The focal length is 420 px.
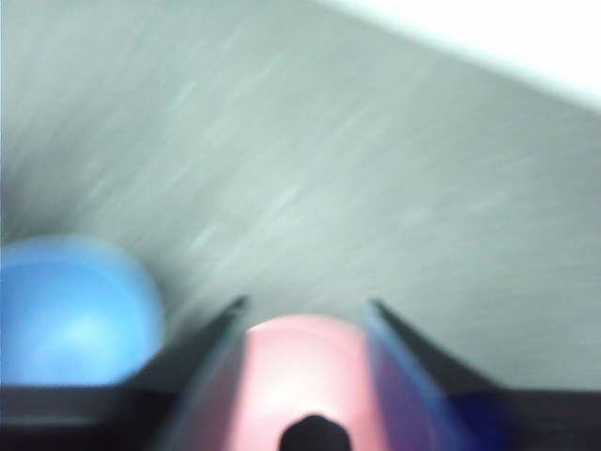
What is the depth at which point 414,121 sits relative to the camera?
0.546 meters

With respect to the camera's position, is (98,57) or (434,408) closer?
(434,408)

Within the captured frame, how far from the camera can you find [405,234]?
441mm

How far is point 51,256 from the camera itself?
0.318 meters

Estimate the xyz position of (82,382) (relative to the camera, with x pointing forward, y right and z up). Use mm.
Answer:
(324, -172, -121)

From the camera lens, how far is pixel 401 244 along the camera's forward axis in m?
0.434

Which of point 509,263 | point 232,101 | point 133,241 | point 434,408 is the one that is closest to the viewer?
point 434,408

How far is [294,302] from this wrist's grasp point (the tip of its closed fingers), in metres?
0.255

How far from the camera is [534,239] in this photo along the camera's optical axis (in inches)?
18.02

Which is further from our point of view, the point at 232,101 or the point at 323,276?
the point at 232,101

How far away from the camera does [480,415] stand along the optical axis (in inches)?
2.51

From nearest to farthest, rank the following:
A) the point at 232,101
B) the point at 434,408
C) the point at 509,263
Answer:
the point at 434,408, the point at 509,263, the point at 232,101

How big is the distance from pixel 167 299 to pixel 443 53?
53.1 cm

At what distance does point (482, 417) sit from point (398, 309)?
0.338 meters

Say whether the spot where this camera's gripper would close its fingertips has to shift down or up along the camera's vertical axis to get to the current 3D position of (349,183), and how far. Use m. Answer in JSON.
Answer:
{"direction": "up", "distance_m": 0.071}

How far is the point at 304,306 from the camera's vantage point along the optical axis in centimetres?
38.3

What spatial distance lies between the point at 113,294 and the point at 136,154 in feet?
0.592

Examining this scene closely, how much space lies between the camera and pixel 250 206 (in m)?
0.438

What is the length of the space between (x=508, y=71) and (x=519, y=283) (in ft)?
1.190

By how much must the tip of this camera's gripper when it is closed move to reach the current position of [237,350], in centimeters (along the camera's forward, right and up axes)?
(-2.5, -1.8, -0.7)

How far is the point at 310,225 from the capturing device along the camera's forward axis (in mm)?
433

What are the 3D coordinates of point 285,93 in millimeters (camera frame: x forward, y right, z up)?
(546, -28, 168)

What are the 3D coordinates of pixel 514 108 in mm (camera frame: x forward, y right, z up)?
(586, 284, 159)

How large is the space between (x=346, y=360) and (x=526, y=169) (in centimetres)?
36.0

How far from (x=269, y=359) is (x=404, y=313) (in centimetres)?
14.4

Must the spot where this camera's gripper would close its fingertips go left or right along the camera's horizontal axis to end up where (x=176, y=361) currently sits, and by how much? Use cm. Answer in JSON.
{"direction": "left", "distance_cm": 2.7}

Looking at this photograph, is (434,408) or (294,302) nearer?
(434,408)
